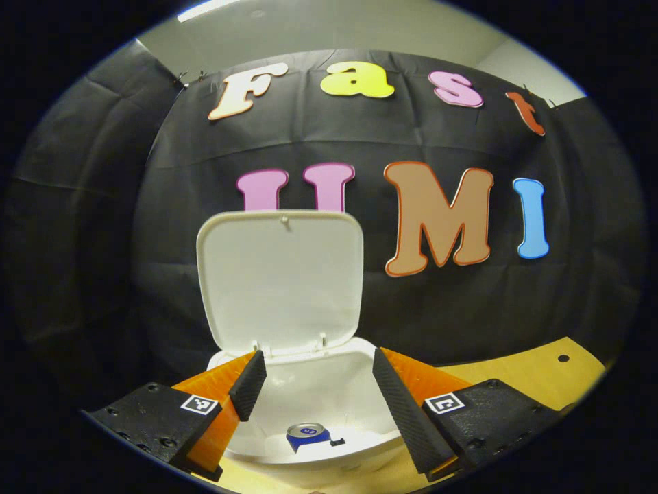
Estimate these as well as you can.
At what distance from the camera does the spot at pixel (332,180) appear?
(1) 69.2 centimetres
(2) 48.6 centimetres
(2) 48.6 centimetres
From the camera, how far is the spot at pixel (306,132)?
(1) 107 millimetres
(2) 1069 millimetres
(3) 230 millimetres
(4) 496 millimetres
(4) 496 millimetres
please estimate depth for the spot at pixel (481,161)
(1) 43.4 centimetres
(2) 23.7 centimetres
(1) 43.4 centimetres
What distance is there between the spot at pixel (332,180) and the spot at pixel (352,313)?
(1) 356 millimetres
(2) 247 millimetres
(1) 356 millimetres
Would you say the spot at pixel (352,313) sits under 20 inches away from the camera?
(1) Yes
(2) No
(1) Yes
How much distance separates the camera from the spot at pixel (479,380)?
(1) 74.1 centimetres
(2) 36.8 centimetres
(2) 36.8 centimetres
